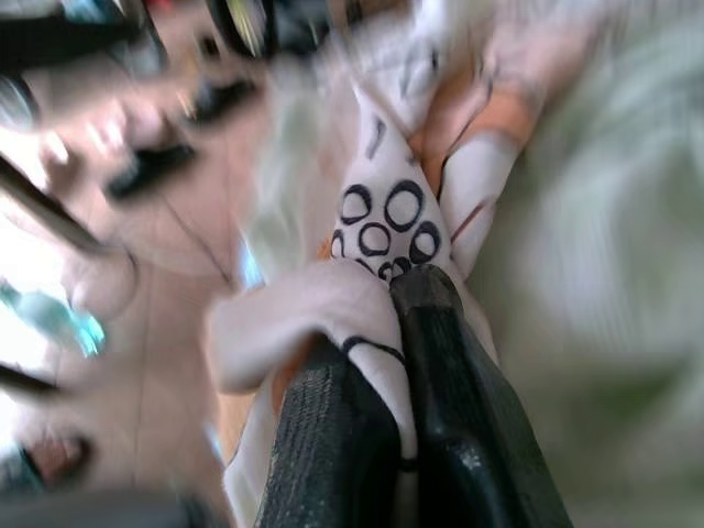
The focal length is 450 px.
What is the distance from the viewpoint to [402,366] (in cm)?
6.3

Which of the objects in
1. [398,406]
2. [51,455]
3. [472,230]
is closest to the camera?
[398,406]

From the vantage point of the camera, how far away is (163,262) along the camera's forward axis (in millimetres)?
985

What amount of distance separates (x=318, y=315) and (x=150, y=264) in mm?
1020

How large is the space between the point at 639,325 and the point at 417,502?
54 mm

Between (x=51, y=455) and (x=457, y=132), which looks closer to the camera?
(x=457, y=132)

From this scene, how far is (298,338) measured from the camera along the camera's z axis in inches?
2.96

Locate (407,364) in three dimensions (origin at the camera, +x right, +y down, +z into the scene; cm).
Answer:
(0.8, 1.5, 6.4)

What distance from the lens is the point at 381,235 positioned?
0.330 ft

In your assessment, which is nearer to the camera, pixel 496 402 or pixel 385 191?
pixel 496 402

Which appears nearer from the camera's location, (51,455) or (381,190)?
(381,190)

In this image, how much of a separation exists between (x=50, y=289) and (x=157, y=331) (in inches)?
11.76

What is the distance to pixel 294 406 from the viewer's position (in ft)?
0.202

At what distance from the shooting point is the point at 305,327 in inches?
2.90

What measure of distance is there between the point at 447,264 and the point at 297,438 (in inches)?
2.09

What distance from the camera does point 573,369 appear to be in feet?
0.278

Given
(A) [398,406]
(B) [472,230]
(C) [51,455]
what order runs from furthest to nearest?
(C) [51,455], (B) [472,230], (A) [398,406]

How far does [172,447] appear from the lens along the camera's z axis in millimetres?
817

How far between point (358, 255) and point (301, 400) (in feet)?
0.149

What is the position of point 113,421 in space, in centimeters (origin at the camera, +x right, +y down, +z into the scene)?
(-46.3, 31.2, 85.0)

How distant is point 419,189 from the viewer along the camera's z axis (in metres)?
0.102

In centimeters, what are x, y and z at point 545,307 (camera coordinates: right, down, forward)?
(4.0, 1.0, 9.3)

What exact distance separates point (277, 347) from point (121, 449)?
925 mm
